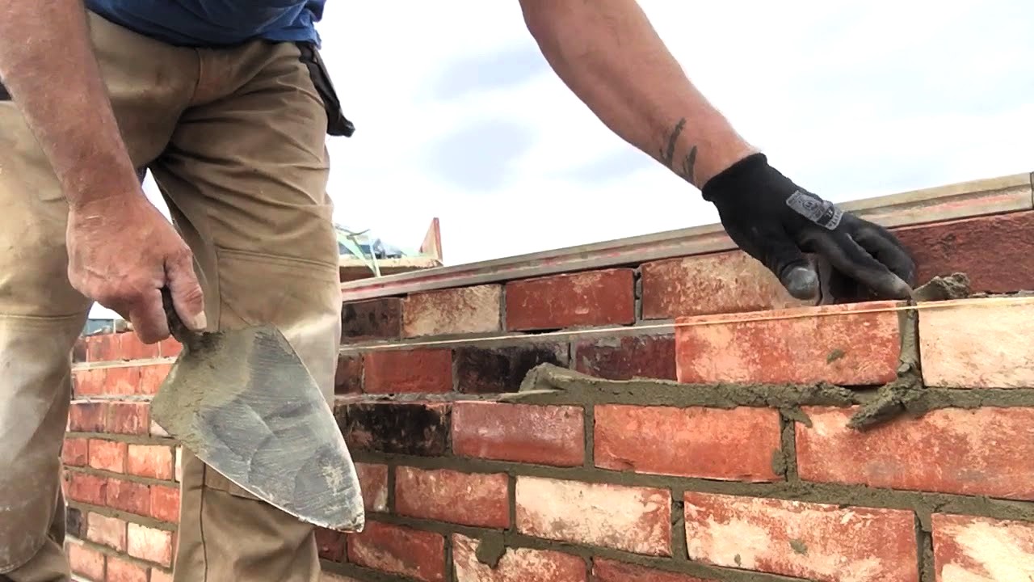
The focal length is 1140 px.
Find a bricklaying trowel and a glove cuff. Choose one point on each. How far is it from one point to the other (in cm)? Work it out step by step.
Bricklaying trowel: at (258, 420), depth ~ 106.8 cm
Glove cuff: at (735, 176), depth ~ 117.8 cm
Gap across the image ~ 52.7 cm
Depth gap = 117.8 - 106.8 = 11.0 cm
Total distance = sqrt(gap across the image**2 + depth gap**2) = sqrt(52.7**2 + 11.0**2) = 53.8 cm
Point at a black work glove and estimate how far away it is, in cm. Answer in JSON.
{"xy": [805, 230], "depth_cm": 112.3}
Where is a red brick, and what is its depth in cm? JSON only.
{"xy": [791, 345], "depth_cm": 111.8}
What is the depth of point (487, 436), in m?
1.382
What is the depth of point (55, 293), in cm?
118.5
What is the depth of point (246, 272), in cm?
127.0
